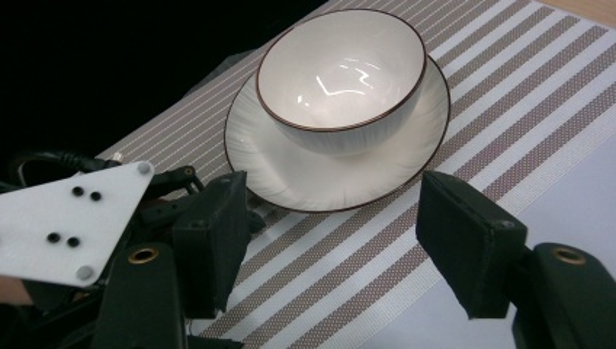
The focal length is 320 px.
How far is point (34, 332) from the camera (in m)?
0.15
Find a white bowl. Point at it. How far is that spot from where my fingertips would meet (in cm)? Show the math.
Where the fingertips would meet: at (332, 192), depth ~ 11.2 cm
White bowl: at (340, 70), depth ~ 25.0 cm
Forward = object depth - fingertip depth = 25.0 - 11.2 = 13.8 cm
Right of the fingertips ~ 1.8 cm
Down from the fingertips ~ -8.9 cm
Distance = sqrt(forward**2 + right**2 + down**2) = sqrt(13.8**2 + 1.8**2 + (-8.9)**2) = 16.5 cm
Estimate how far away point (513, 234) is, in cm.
6.7
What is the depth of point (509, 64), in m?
0.26
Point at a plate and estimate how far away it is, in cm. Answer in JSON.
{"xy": [304, 181], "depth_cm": 25.4}
